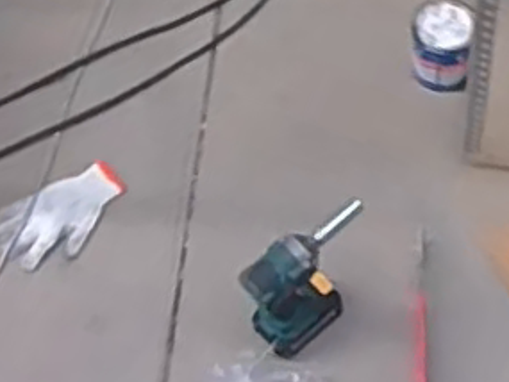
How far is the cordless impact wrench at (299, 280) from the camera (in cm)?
146.2
